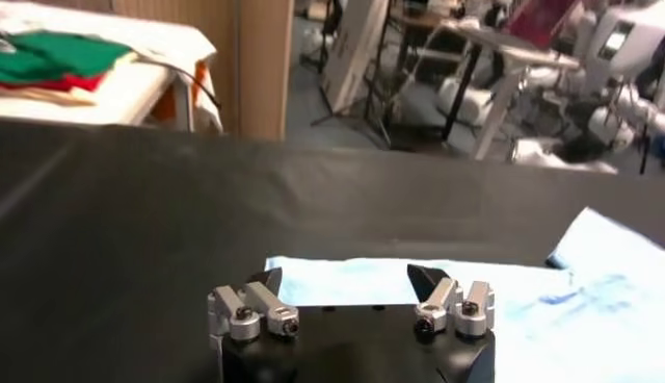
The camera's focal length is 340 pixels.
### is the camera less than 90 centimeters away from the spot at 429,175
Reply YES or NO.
YES

